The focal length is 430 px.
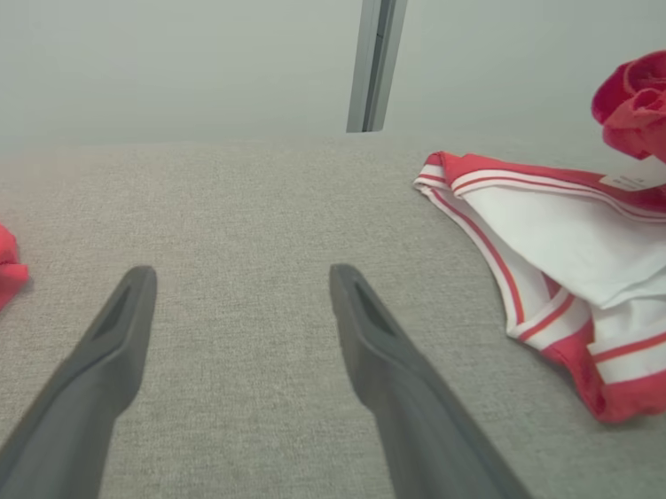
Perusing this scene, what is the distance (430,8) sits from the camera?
71.7 centimetres

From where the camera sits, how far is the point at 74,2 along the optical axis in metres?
0.57

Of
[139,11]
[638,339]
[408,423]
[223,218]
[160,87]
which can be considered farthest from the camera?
[160,87]

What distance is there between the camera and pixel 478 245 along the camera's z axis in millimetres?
290

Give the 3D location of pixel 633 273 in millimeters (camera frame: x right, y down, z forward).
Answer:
(135, 11, 221)

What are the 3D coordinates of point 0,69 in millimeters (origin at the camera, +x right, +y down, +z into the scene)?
(-518, -286, 594)

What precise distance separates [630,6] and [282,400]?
0.90 meters

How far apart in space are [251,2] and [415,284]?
572 millimetres

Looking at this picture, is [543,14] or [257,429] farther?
[543,14]

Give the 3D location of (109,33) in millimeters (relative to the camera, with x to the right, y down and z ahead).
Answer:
(-337, -332, 609)

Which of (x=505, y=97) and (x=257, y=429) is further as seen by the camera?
(x=505, y=97)

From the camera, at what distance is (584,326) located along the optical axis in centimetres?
21.5

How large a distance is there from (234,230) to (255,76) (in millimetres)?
505

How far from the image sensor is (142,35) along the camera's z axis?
62.2cm

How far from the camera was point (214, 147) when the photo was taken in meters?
0.41

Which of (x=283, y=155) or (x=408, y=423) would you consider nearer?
(x=408, y=423)

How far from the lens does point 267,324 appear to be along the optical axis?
219 millimetres

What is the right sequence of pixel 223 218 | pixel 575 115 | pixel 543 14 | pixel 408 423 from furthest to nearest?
pixel 575 115 > pixel 543 14 > pixel 223 218 > pixel 408 423

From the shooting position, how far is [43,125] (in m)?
0.66

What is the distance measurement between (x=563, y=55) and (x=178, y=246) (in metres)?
0.80

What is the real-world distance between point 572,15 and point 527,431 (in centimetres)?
79.3

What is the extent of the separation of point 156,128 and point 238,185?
469 millimetres

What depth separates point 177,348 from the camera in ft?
0.66
